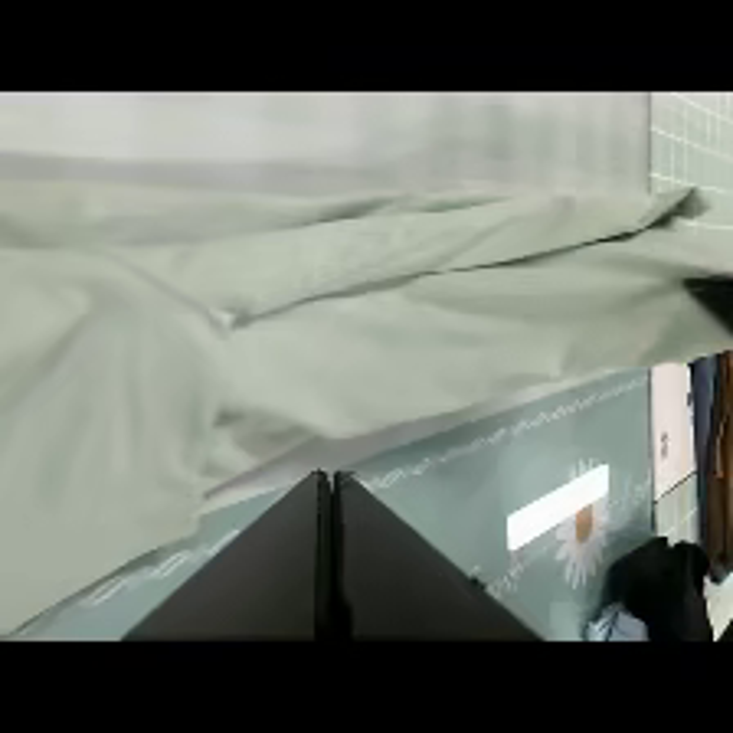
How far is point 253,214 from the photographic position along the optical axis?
1.316 feet

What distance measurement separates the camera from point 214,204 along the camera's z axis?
0.382m

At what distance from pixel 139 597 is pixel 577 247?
47.9 cm

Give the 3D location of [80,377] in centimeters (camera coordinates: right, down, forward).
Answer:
(-11.0, -0.1, 33.1)

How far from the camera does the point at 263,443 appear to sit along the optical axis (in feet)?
1.351

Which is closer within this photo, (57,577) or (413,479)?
(57,577)

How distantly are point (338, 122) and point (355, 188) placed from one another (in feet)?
0.124

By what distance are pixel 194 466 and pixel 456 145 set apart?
29.9 centimetres

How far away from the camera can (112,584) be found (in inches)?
13.63

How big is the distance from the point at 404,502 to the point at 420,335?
11.0 centimetres

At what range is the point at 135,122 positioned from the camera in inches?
13.65

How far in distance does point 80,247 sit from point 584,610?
58.8 centimetres

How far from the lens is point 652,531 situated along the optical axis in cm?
86.8

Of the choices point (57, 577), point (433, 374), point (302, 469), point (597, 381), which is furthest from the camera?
point (597, 381)

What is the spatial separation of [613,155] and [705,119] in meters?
0.277

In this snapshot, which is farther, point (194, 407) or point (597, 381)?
point (597, 381)

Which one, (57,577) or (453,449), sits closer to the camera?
(57,577)

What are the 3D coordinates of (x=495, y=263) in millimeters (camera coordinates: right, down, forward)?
(114, -86, 581)

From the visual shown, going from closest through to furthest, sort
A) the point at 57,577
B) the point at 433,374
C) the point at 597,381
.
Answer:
the point at 57,577
the point at 433,374
the point at 597,381

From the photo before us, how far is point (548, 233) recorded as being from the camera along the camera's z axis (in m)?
0.634

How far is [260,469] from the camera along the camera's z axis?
0.411 meters

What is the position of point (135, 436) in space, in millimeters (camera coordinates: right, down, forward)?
(-92, 26, 353)

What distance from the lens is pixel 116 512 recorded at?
1.137 ft
